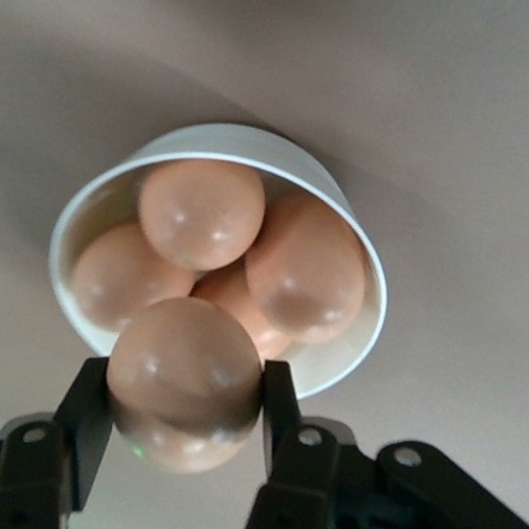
- Which is at a greater distance from the camera, the bowl at pixel (375, 299) or the egg at pixel (185, 380)?
- The farther one is the bowl.
- Does the egg at pixel (185, 380) surpass 3.2 inches in width?
- no
